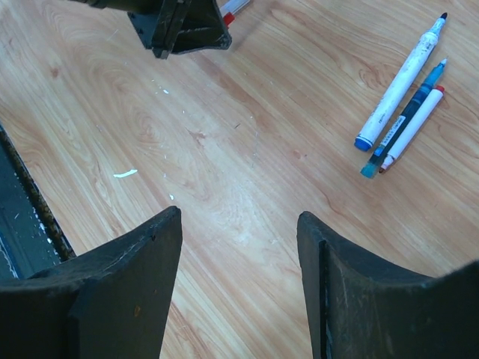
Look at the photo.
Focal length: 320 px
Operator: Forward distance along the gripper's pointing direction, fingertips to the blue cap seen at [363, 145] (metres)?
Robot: 0.117 metres
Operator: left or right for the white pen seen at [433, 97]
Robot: Right
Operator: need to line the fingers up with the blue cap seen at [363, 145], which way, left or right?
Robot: Right
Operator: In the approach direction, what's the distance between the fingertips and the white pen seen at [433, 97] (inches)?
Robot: 5.5 inches
